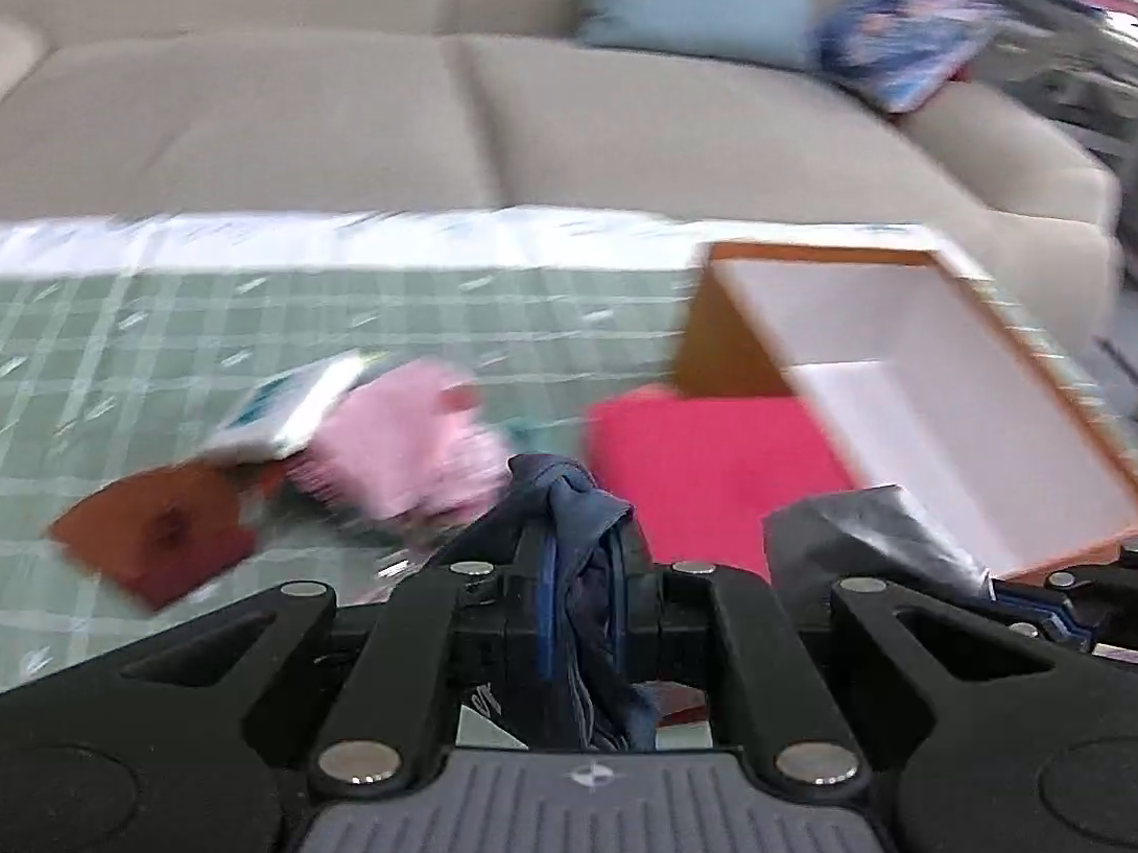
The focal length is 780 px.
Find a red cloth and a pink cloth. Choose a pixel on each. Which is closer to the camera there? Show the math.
Red cloth: at (706, 470), depth: about 33.1 cm
Pink cloth: at (405, 451), depth: about 38.2 cm
Comparison: 33.1 < 38.2
Closer to the camera: red cloth
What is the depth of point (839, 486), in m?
0.335
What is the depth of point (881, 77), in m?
1.201
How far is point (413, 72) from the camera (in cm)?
99.7
